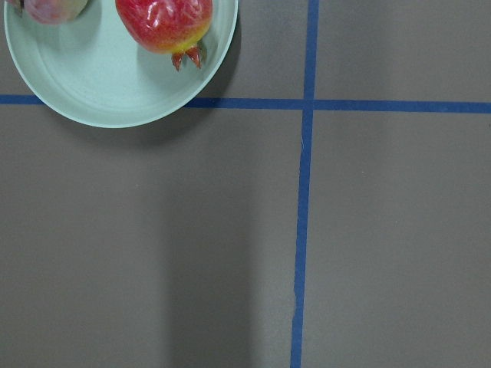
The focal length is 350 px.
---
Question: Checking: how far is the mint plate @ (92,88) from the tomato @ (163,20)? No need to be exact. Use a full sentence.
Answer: The actual distance between the mint plate @ (92,88) and the tomato @ (163,20) is close to 12 cm.

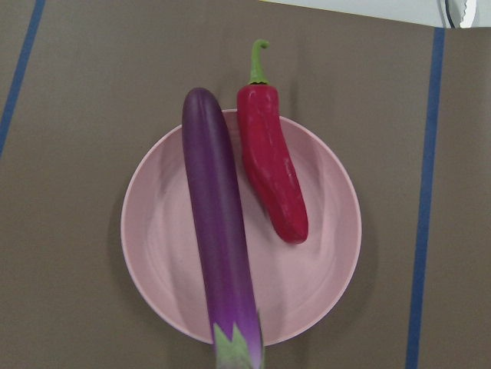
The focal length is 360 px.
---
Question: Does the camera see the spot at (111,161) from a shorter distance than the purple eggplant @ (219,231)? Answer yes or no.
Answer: No

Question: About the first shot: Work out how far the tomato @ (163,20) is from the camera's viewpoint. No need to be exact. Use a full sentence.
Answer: The distance from the camera to the tomato @ (163,20) comes out to 29 cm.

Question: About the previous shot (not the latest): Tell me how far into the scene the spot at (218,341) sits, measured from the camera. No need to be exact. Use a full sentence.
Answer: Relative to the camera, the spot at (218,341) sits at a depth of 36 cm.

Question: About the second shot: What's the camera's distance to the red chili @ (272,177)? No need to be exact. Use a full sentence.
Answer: From the lens, the red chili @ (272,177) is about 30 cm away.

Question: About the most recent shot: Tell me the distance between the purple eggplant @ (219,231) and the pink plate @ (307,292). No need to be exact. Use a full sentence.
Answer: The distance of the purple eggplant @ (219,231) from the pink plate @ (307,292) is about 10 cm.

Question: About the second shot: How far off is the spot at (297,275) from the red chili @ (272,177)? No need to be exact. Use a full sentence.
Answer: A straight line from the red chili @ (272,177) to the spot at (297,275) would be 9 cm long.

